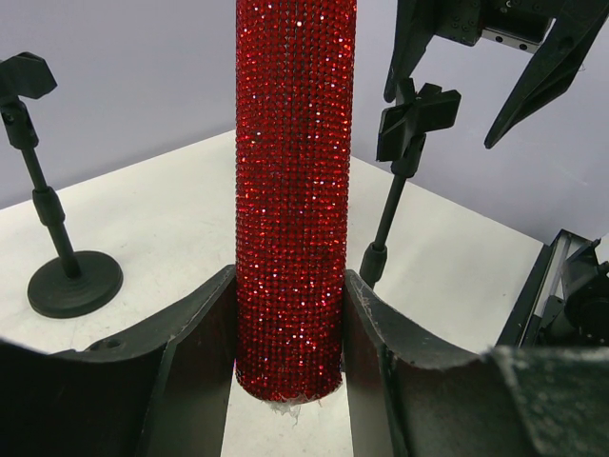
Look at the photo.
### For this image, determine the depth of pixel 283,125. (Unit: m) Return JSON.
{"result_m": 0.108}

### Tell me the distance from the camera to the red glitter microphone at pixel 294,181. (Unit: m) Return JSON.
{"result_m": 0.110}

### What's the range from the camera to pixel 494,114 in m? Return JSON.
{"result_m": 0.695}

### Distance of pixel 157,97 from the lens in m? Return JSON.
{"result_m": 0.733}

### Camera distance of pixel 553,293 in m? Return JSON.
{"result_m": 0.580}

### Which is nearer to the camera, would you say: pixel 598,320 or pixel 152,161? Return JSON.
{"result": "pixel 598,320"}

